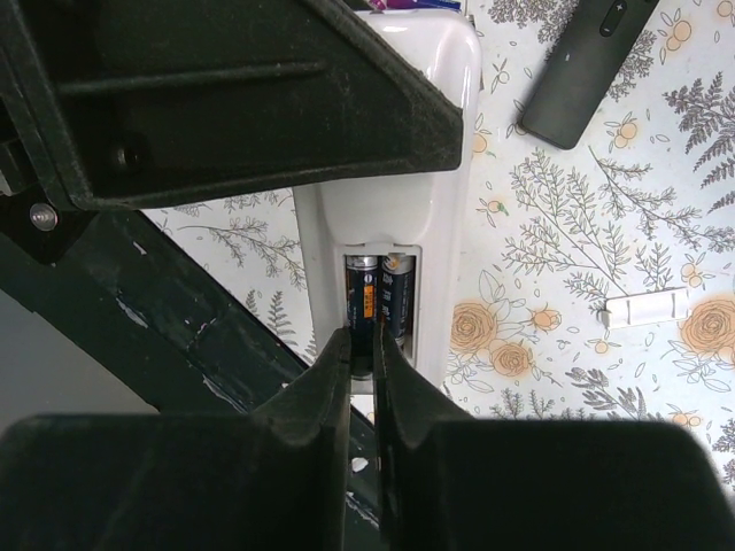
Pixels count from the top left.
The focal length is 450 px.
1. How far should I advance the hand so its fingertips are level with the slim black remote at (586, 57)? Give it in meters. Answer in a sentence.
The gripper's remaining advance to be level with the slim black remote at (586, 57) is 0.185m.
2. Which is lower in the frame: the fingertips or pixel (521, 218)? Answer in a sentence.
The fingertips are lower in the frame.
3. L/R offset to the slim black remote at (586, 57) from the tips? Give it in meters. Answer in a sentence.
To line the gripper up with the slim black remote at (586, 57), it needs to move 0.127m to the right.
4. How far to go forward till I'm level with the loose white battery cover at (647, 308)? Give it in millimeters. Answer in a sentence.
Looking down the gripper's axis, the fingertips are behind the loose white battery cover at (647, 308) by 105mm.
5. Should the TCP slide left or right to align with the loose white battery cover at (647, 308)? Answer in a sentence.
Aligning the TCP with the loose white battery cover at (647, 308) requires a shift to the right.
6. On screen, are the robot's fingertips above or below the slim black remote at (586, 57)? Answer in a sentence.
In the frame, the robot's fingertips are below the slim black remote at (586, 57).
